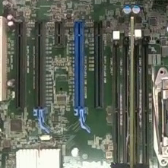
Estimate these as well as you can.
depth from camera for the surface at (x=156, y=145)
31.4 centimetres
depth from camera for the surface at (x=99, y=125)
31.9 centimetres
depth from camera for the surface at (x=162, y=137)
31.1 centimetres
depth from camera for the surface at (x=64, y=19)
31.8 centimetres
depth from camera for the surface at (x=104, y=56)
31.5 centimetres
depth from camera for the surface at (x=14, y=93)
32.2 centimetres
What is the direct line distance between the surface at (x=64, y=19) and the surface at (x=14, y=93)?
9.3 centimetres
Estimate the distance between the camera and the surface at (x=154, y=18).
31.0 centimetres
